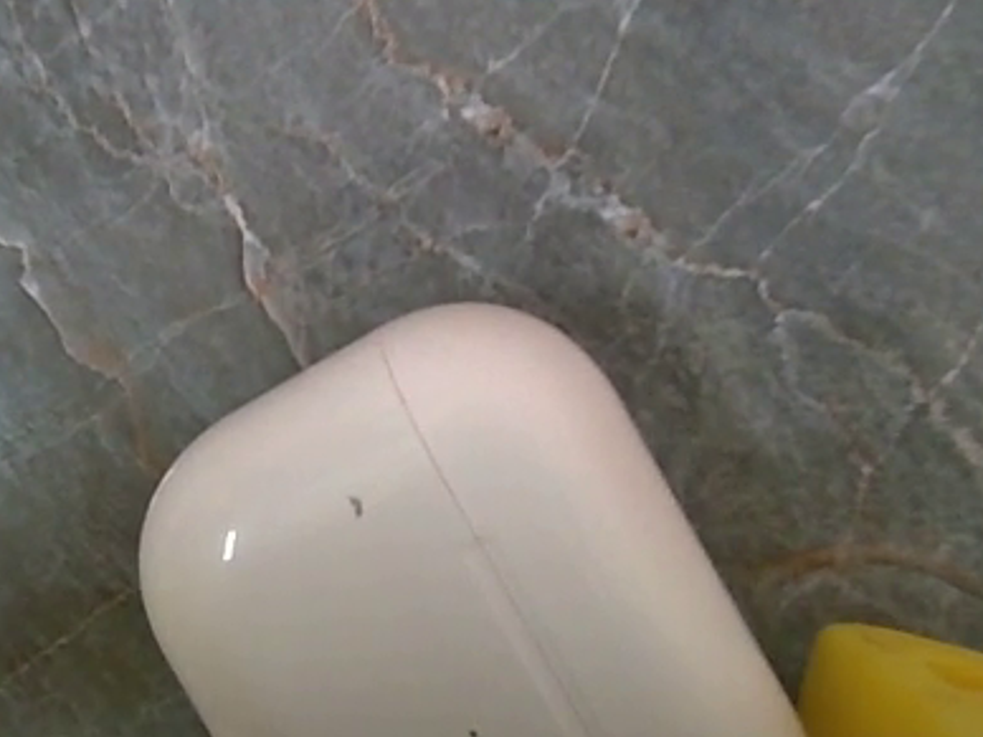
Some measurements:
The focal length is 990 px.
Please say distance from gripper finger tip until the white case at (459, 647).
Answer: 2.0 centimeters
